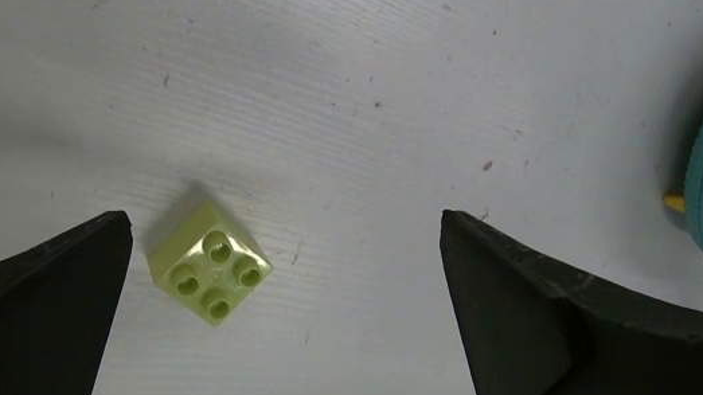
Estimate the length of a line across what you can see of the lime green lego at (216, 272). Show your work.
Real span ≈ 3.6 cm
Endpoints: (174, 231), (243, 299)
Span in pixels = √((243 - 174)² + (299 - 231)²) = 97 px
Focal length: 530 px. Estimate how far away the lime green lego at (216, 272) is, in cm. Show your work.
Distance = focal length × real span / span in pixels = 530 × 3.6 / 97 = 19.7 cm
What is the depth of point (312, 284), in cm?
22.9
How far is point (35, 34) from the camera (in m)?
0.160
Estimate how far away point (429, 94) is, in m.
0.223
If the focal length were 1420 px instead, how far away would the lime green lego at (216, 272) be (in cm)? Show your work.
Distance = focal length × real span / span in pixels = 1420 × 3.6 / 97 = 52.7 cm
